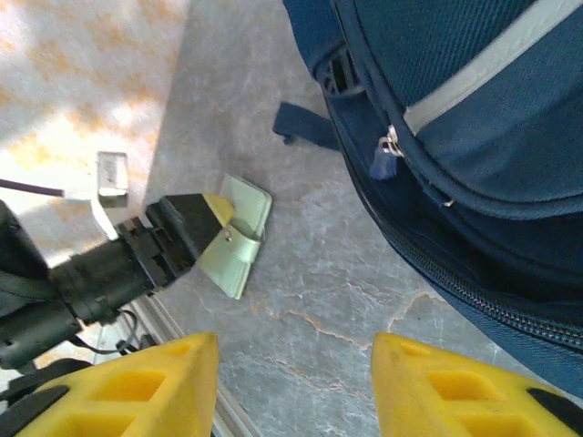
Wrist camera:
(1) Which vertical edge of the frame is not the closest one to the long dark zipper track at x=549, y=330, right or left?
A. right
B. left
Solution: B. left
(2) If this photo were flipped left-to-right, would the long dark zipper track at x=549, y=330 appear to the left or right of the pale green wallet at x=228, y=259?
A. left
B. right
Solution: A. left
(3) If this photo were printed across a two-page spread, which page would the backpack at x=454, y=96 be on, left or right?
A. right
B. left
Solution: A. right
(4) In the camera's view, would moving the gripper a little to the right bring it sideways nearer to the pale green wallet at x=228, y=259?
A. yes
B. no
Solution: B. no
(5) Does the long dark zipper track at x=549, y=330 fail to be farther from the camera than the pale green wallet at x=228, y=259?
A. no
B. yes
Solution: B. yes
